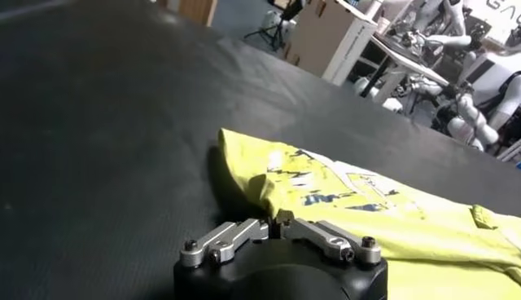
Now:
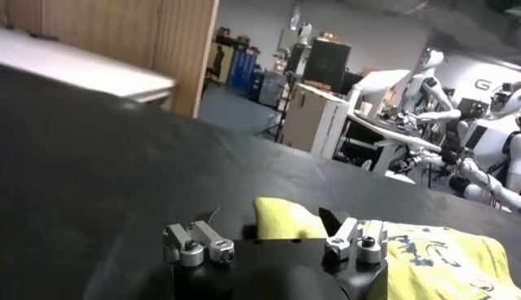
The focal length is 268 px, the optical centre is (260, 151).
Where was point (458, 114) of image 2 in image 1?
[468, 41]
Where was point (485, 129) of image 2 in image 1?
[492, 64]
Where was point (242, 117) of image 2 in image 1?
[236, 10]
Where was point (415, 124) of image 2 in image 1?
[421, 46]
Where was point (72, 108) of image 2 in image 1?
[120, 25]
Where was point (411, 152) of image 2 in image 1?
[411, 77]
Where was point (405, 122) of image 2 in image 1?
[413, 43]
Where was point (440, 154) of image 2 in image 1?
[442, 86]
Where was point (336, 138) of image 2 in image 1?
[353, 61]
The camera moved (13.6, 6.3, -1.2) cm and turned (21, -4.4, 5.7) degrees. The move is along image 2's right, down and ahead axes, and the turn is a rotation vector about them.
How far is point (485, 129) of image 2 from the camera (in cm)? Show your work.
Match in image 1: (492, 64)
Lens distortion: small
Corrected for the turn = (492, 64) rotated by (-21, 4.4, -5.7) degrees = (508, 139)
Shift in x = 508 - 485 = 23 px
Pixels from centre = 508 - 260 = 248 px
Depth = (focal length * move right - pixels from centre * move ahead) / shift = (268 * 13.6 - 248 * (-1.2)) / 23 = (3644.8 - (-297.6)) / 23 = 3942.4 / 23 = 171.4 cm
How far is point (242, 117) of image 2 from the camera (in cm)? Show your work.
Match in image 1: (236, 10)
Lens distortion: small
Corrected for the turn = (236, 10) rotated by (-21, 4.4, -5.7) degrees = (251, 121)
Shift in x = 251 - 242 = 9 px, too small to triangulate
Depth by eye ≈ 451.7 cm
